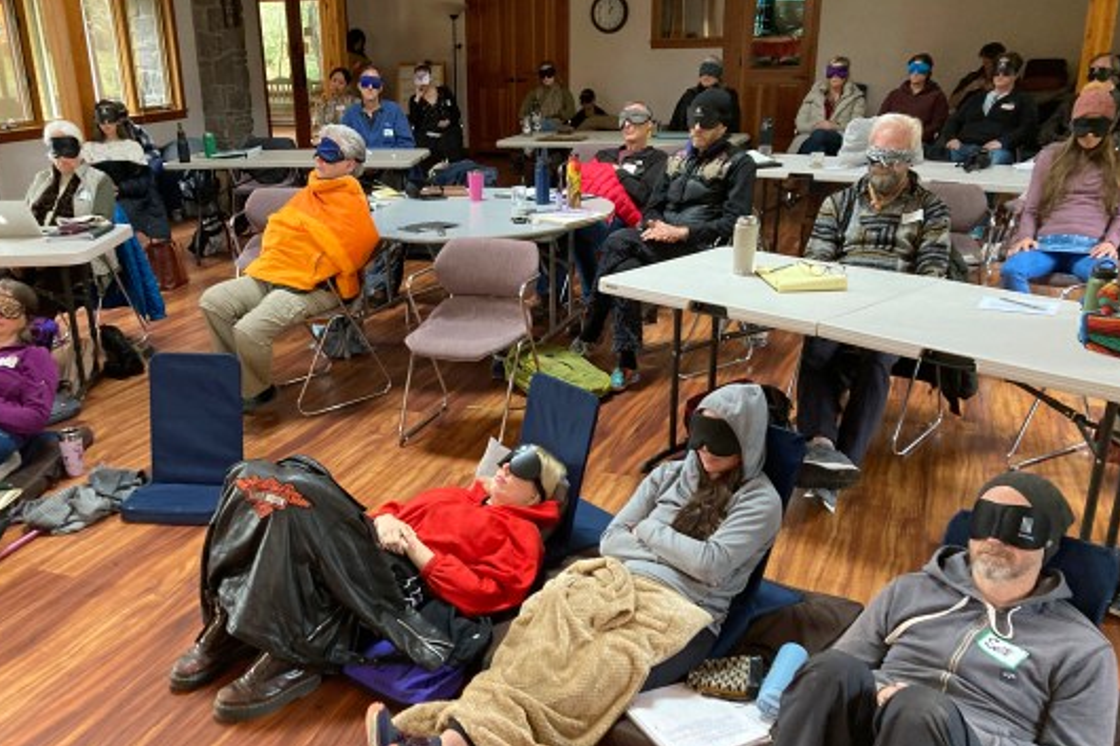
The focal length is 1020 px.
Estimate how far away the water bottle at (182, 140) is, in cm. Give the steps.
Edge pixels: (180, 123), (184, 162)
True span ≈ 30.8 cm
Span in pixels = √((184 − 180)² + (162 − 123)²) = 39 px
Distance = focal length × true span / span in pixels = 1020 × 30.8 / 39 = 805.5 cm
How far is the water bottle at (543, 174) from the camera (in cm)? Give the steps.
Edge pixels: (542, 149), (542, 206)
True span ≈ 31.8 cm
Span in pixels = 206 − 149 = 57 px
Distance = focal length × true span / span in pixels = 1020 × 31.8 / 57 = 569.1 cm
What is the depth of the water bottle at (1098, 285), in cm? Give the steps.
Edge pixels: (1099, 261), (1098, 308)
True span ≈ 14.4 cm
Span in pixels = √((1099 − 1098)² + (308 − 261)²) = 47 px
Distance = focal length × true span / span in pixels = 1020 × 14.4 / 47 = 312.5 cm
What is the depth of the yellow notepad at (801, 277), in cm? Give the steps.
Edge pixels: (759, 277), (846, 275)
True span ≈ 32.5 cm
Span in pixels = √((846 − 759)² + (277 − 275)²) = 87 px
Distance = focal length × true span / span in pixels = 1020 × 32.5 / 87 = 381.0 cm
